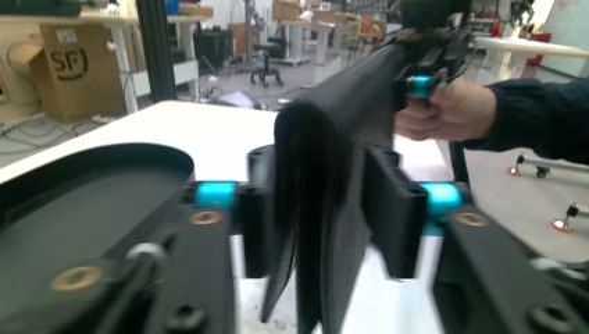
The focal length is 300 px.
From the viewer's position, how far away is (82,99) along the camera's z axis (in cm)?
210.4

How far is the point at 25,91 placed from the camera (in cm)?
206.5

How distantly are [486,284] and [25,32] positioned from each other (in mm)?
2856

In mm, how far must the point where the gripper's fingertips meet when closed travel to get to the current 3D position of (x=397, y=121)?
231

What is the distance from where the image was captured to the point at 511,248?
0.062 meters

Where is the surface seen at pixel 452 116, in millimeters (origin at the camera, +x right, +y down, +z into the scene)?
(165, -51, 312)

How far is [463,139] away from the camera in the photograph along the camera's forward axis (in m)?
0.341

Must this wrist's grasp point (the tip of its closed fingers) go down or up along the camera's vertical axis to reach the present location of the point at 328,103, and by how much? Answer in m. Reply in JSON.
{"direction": "up", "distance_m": 0.025}

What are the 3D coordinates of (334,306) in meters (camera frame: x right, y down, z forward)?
(0.014, 0.050, 0.106)

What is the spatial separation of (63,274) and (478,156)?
2346 millimetres

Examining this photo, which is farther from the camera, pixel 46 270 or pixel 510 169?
pixel 510 169

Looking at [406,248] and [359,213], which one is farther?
[359,213]

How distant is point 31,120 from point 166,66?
1570 mm

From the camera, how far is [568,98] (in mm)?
328

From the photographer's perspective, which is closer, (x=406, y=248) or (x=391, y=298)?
(x=406, y=248)

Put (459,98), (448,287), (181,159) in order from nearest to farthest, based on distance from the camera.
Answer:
(448,287)
(459,98)
(181,159)

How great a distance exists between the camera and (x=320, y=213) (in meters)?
0.095

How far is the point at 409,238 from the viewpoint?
81 millimetres

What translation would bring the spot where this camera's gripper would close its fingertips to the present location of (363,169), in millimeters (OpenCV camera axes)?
(17, -5, 5)

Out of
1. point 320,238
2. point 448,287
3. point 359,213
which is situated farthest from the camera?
point 359,213

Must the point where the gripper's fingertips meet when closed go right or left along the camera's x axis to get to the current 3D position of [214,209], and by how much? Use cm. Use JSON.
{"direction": "left", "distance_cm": 3.1}

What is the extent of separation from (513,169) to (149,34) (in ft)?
6.808

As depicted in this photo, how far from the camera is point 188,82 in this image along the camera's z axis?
257.8cm

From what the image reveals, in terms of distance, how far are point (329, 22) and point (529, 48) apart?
4.794ft

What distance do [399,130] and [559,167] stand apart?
2.114 metres

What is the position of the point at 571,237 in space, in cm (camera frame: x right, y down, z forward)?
(120.4, 31.1, 129.3)

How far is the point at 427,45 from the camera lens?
0.272 metres
